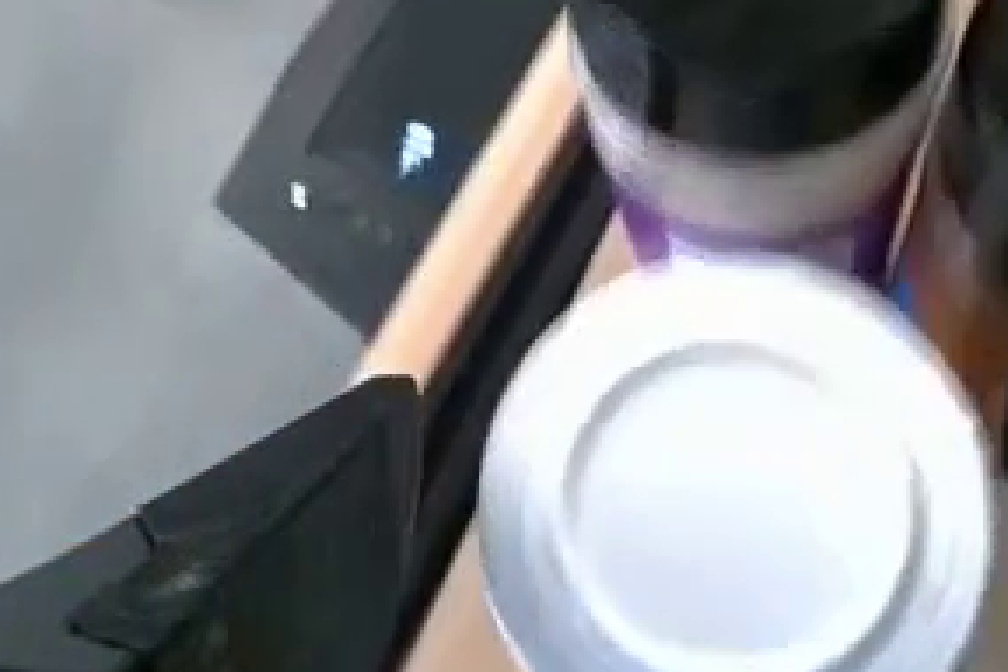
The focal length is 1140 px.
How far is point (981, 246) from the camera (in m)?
0.125
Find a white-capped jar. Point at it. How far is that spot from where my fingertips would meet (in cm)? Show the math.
Where the fingertips would meet: at (705, 421), depth: about 11.0 cm
White-capped jar: at (740, 502), depth: about 8.5 cm
Ahead = object depth - fingertip depth = 8.5 - 11.0 = -2.5 cm
Right of the fingertips: about 0.0 cm
Down from the fingertips: about 0.2 cm
Distance = sqrt(ahead^2 + right^2 + down^2) = sqrt((-2.5)^2 + 0.0^2 + 0.2^2) = 2.5 cm
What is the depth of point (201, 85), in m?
1.260
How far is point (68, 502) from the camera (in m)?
1.096
